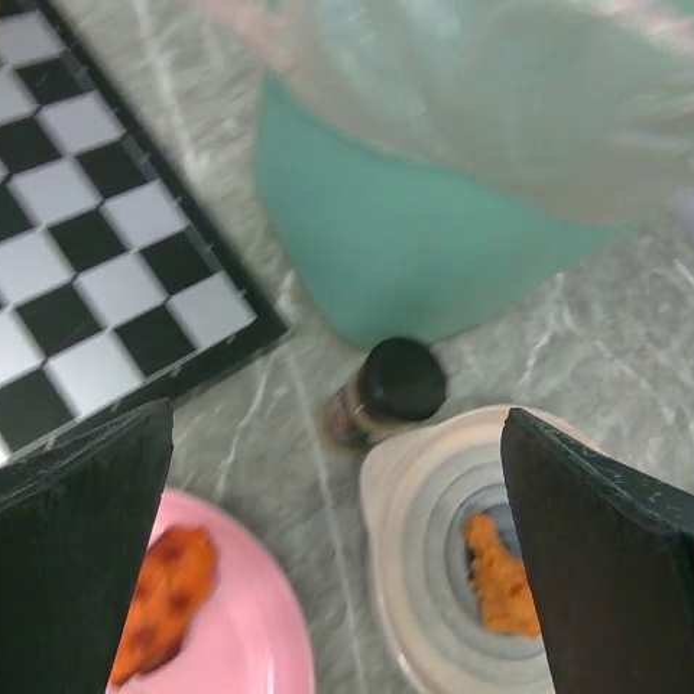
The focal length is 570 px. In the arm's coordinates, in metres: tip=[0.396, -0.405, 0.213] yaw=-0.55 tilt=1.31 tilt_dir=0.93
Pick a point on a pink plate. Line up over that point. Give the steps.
Pink plate: pixel (246, 647)
Where the gripper would land: (243, 512)
Gap right in the picture ≈ 0.007 m
Gap up in the picture ≈ -0.067 m
Picture right, in the arm's axes = (cos(yaw), sin(yaw)) = (cos(-0.55), sin(-0.55)) = (0.853, -0.523)
Picture up, in the arm's axes = (-sin(yaw), cos(yaw)) = (0.523, 0.853)
Move = gap right × picture right + gap up × picture up = 0.007 × (0.853, -0.523) + (-0.067) × (0.523, 0.853) = (-0.029, -0.061) m
Target = tip + move = (0.396, -0.405) + (-0.029, -0.061) = (0.367, -0.466) m
Length of the move = √((-0.029)² + (-0.061)²) = 0.068 m
Lined up before the move (within 0.02 m)? 0.068 ≥ 0.02, so no
